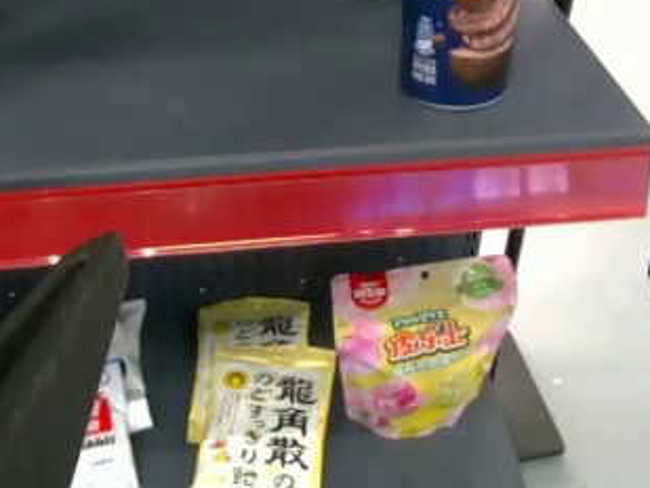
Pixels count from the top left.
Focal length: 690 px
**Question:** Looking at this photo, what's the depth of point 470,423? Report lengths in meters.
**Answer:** Close to 0.741 meters.

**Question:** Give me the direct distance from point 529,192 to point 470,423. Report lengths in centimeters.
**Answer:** That's roughly 42.7 centimeters.

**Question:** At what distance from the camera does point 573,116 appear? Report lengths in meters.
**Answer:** Its depth is about 0.394 meters.

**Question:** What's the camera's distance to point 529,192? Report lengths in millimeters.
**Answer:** Close to 382 millimeters.

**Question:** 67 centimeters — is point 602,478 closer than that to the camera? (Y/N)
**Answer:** N

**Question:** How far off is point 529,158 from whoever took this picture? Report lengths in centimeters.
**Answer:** About 37.7 centimeters from the camera.

